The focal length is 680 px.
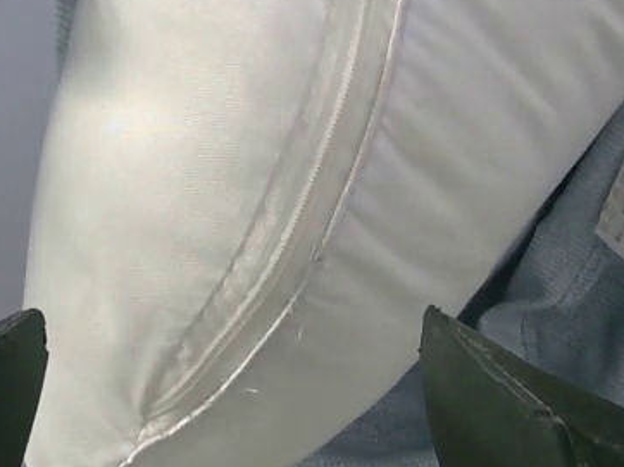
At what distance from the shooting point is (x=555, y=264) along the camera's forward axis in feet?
0.907

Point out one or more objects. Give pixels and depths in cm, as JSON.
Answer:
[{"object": "pillowcase", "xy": [292, 414], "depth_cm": 18.7}]

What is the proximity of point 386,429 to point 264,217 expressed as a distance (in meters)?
0.176

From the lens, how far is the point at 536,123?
0.175m

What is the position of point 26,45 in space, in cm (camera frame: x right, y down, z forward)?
(-31.5, -20.8, 72.5)

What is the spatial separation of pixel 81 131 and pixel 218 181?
5.2 cm

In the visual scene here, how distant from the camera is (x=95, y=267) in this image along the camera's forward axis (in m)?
0.180

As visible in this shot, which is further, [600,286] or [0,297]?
[0,297]

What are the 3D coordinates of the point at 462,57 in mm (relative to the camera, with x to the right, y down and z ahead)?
(34, -40, 158)

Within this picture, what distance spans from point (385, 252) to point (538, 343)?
14.2 cm

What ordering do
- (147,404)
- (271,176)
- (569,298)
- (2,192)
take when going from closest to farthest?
1. (271,176)
2. (147,404)
3. (569,298)
4. (2,192)

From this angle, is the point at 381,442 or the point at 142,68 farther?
the point at 381,442

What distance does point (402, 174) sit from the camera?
0.161 metres

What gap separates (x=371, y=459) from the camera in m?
0.308

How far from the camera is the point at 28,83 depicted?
729 mm

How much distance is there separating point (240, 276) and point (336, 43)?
0.188 feet

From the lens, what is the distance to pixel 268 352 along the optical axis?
17.1cm

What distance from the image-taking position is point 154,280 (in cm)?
16.9
